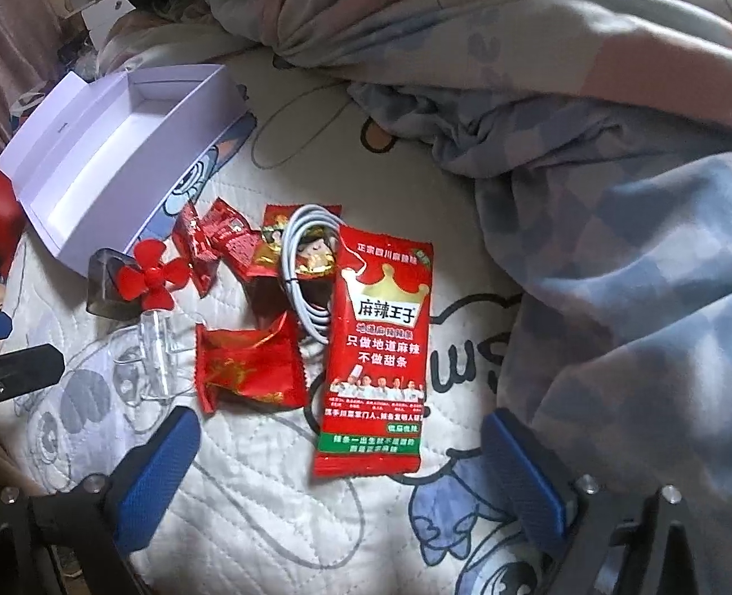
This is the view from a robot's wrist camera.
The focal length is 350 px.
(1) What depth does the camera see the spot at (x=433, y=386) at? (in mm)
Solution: about 182 millimeters
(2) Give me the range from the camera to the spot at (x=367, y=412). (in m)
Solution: about 0.174 meters
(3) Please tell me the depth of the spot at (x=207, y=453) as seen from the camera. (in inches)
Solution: about 7.3 inches
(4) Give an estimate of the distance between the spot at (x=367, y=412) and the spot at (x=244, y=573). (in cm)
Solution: about 12.8 centimeters
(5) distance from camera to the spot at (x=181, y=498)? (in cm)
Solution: about 17.2 centimeters
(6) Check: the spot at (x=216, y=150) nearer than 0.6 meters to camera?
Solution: yes
